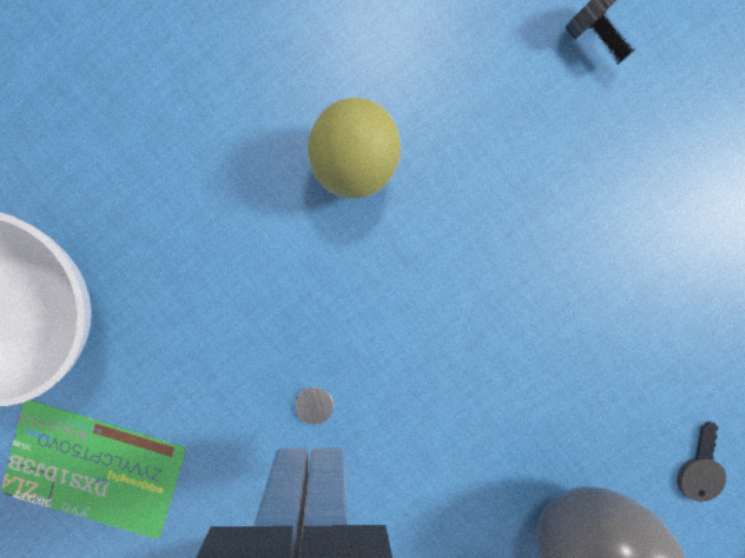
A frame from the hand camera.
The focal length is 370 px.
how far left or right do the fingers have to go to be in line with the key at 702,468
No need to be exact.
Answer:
Something like 20 cm right.
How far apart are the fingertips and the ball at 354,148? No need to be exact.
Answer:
About 13 cm from the ball at 354,148.
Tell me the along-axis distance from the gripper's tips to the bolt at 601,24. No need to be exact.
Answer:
2 cm forward.
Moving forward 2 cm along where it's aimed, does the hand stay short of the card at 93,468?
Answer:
Yep
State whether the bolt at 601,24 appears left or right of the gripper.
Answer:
Right, no doubt.
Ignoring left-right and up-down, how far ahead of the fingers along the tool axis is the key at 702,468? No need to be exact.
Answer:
3 cm forward.
